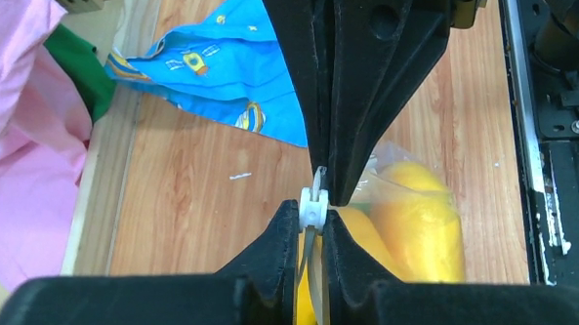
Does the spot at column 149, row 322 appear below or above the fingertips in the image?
below
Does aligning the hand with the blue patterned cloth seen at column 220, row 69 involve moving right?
no
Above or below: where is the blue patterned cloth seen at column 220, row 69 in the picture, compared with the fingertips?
above
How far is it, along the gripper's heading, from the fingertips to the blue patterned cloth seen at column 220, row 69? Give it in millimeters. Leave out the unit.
290
